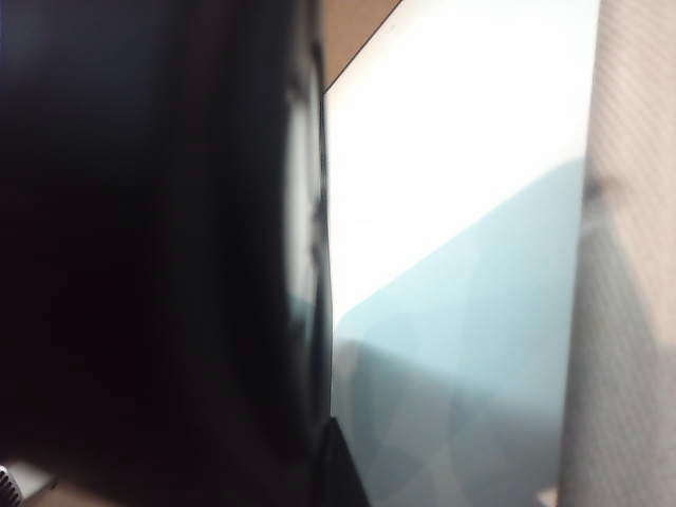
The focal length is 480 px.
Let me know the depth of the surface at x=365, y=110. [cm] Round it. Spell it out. Twenty-five centimetres.
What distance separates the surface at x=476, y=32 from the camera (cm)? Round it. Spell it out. Twenty-one centimetres.
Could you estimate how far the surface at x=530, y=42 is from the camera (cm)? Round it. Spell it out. Nineteen centimetres.
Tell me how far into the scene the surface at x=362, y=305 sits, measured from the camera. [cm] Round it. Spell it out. Nineteen centimetres.
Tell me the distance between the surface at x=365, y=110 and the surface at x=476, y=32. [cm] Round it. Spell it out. Six centimetres.
